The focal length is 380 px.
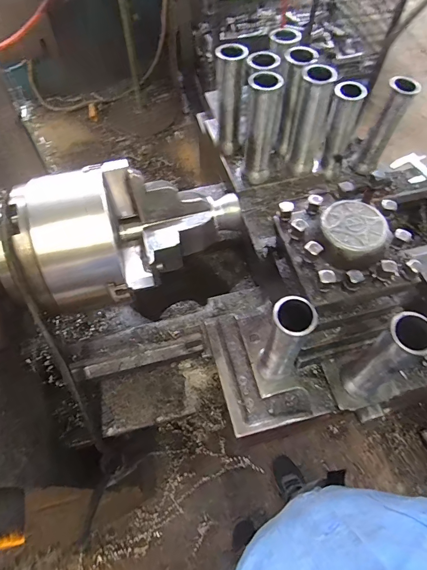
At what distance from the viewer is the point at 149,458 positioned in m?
1.316

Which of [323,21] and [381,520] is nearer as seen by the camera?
[381,520]

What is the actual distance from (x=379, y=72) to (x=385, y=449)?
1.925m

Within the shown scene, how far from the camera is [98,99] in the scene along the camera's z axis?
2.169 metres

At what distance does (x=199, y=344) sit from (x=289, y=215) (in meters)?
0.272

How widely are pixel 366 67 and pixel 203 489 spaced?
2.277 metres

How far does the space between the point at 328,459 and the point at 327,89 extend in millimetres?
1181

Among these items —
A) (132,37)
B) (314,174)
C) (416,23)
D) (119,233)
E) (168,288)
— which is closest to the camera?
(119,233)

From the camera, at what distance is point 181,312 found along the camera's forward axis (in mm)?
1319

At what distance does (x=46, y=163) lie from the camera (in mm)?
990

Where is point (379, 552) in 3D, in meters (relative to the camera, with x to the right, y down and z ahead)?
(0.120, 0.194, 0.274)

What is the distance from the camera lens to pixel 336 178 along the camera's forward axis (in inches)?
31.64

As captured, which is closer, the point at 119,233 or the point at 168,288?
the point at 119,233

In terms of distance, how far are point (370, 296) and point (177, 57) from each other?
209.3cm

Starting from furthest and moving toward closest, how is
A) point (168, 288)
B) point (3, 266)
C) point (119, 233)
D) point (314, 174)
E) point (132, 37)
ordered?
point (132, 37) → point (168, 288) → point (314, 174) → point (119, 233) → point (3, 266)

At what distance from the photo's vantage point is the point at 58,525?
1210 millimetres

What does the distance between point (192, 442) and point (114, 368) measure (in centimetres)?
84.0

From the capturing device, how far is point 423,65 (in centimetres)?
229.2

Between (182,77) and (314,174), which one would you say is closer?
(314,174)

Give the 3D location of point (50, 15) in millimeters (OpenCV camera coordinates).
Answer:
(-834, -1373, 1929)

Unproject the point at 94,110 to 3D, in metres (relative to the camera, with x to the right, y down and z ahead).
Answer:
(-0.682, -1.002, 2.174)

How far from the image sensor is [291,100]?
0.668m

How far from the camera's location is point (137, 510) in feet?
4.086
